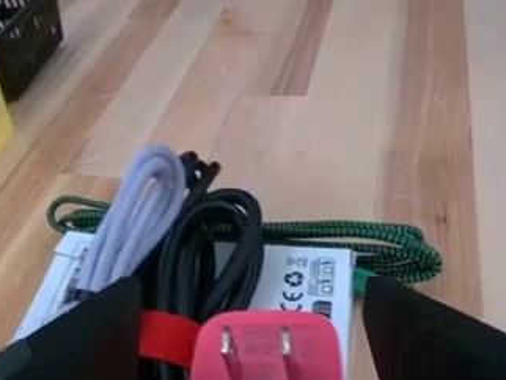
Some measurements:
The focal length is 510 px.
Question: If a push sent the red strap located at (165, 336) sliding toward the flat white packet located at (307, 278), which direction would it head from the camera's viewpoint, left or right?
Answer: right

Question: To slide the flat white packet located at (307, 278) until it touches the red strap located at (165, 336), which way, right or left, must the flat white packet located at (307, 278) be pushed as seen in the image?
Answer: left

